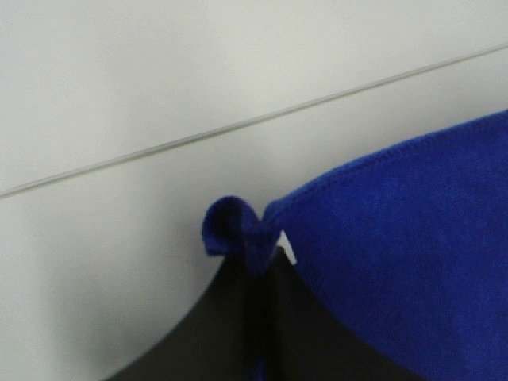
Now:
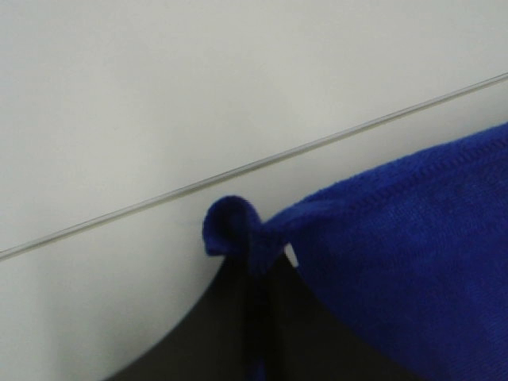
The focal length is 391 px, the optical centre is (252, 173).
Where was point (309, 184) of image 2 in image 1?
[253, 154]
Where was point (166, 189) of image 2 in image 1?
[124, 151]
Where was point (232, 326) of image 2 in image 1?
on the gripper
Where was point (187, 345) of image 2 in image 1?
on the gripper
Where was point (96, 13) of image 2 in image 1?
out of view
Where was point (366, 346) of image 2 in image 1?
on the gripper
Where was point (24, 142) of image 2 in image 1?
out of view
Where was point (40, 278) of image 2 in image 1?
out of view
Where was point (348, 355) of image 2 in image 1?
on the gripper
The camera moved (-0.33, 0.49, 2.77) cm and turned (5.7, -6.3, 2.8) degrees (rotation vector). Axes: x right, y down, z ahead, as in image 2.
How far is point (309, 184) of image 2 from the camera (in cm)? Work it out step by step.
Match in image 1: (253, 154)
Lens distortion: small
Without the rotation = (253, 154) rotated by (-5.7, 6.3, -2.8) degrees = (296, 192)
Disparity in x = 296 - 309 = -13 px
Pixels from centre = 296 - 252 = 44 px
Depth = (focal length · move right - pixels from centre · move ahead) / disparity = (391 · (-0.33) - 44 · 2.77) / (-13) = (-129.03 - 121.88) / (-13) = -250.91 / (-13) = 19.3 cm
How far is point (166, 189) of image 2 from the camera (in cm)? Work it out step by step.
Match in image 1: (124, 151)
Lens distortion: small
Without the rotation = (124, 151) rotated by (-5.7, 6.3, -2.8) degrees = (170, 195)
Disparity in y = 195 - 189 = 6 px, too small to triangulate
Depth ≈ 19.3 cm
